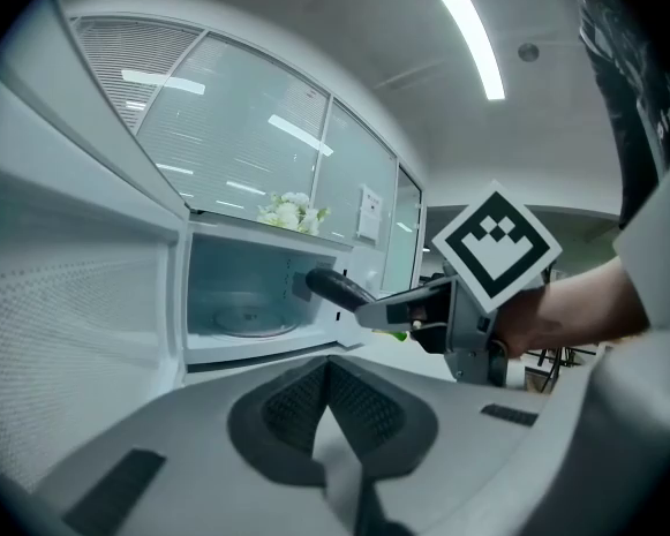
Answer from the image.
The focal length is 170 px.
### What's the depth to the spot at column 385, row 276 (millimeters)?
about 1965mm

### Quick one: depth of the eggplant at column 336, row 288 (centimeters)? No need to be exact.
about 23cm

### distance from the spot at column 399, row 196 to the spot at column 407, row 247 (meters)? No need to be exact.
about 0.70m

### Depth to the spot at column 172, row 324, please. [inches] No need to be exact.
about 6in

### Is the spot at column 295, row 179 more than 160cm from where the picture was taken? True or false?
false

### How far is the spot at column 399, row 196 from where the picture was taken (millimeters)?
about 2008mm

